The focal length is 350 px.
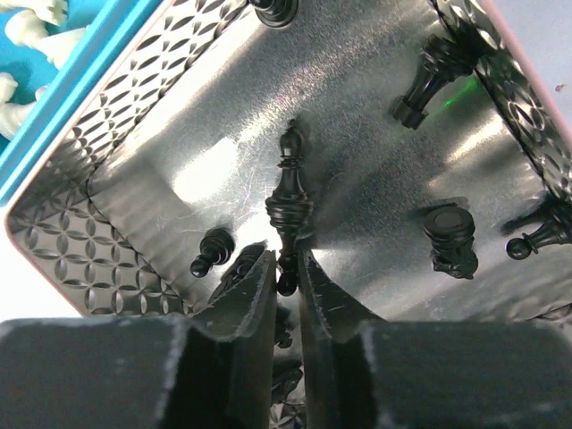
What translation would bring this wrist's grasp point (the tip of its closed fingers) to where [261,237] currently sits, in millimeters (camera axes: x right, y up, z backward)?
(-12, 7, -14)

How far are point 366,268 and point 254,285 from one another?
0.239 ft

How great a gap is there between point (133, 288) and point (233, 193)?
2.72 inches

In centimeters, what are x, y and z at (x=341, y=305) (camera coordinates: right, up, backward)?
(1.3, -2.2, -8.6)

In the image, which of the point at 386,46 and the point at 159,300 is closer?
the point at 386,46

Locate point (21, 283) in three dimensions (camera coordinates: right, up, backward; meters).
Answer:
(-0.171, -0.043, -0.221)

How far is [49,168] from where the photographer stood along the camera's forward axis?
0.130m

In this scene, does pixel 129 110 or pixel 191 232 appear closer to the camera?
pixel 129 110

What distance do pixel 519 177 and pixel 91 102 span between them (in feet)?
0.485

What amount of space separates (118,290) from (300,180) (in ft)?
0.325

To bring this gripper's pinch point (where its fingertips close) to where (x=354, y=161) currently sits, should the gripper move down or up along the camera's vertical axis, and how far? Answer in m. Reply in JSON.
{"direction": "up", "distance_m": 0.039}

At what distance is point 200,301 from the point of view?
188 millimetres

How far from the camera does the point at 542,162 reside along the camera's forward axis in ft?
0.374

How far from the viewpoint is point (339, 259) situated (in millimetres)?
159

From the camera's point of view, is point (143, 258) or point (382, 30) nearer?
point (382, 30)

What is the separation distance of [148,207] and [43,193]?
0.043 metres

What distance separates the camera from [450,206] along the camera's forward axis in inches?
5.44

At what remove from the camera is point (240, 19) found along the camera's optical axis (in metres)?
0.127

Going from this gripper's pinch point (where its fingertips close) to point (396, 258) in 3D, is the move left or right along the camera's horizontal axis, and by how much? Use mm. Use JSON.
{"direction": "right", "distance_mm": 48}

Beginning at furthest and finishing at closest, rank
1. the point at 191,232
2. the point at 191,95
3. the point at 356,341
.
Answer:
1. the point at 191,232
2. the point at 191,95
3. the point at 356,341

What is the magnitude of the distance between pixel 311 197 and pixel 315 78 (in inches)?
1.87

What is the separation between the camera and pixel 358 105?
0.433ft

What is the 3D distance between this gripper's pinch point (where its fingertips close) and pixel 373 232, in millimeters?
38

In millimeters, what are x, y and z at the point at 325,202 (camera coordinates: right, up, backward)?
(15, 6, -149)

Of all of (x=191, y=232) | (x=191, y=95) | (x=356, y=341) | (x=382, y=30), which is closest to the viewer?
(x=356, y=341)

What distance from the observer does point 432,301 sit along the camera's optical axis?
0.156 meters

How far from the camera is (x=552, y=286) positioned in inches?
5.51
